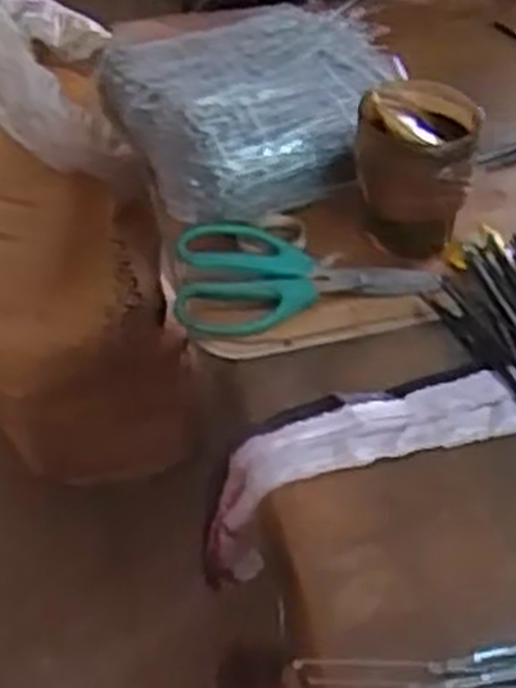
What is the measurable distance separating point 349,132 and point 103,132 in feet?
1.28

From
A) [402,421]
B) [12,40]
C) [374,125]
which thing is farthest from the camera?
[12,40]

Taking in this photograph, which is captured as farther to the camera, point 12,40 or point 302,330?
point 12,40

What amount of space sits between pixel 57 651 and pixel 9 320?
1.300 ft

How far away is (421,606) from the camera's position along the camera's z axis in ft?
1.76

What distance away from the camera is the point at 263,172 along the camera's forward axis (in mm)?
737

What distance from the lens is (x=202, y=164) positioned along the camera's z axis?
2.375 ft

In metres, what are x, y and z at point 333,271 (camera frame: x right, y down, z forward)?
(0.054, -0.052, 0.718)

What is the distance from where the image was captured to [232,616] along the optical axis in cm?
124.8

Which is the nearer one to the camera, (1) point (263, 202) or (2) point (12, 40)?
(1) point (263, 202)

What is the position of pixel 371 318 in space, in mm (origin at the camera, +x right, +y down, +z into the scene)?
(79, -18, 699)

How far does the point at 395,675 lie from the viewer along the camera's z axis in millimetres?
494

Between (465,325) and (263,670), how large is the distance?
49.2 centimetres

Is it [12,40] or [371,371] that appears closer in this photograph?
[371,371]

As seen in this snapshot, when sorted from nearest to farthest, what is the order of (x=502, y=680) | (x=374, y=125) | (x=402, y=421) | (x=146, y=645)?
(x=502, y=680), (x=402, y=421), (x=374, y=125), (x=146, y=645)

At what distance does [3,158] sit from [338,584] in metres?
0.75

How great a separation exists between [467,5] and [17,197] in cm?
53.8

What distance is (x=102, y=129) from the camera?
1063 millimetres

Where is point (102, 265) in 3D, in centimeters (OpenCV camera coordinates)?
(-17.2, -9.0, 116.0)

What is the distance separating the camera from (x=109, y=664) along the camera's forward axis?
4.091ft

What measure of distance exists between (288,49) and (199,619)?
724 millimetres

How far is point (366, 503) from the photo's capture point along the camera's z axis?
0.58 meters

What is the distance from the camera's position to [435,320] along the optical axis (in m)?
0.69
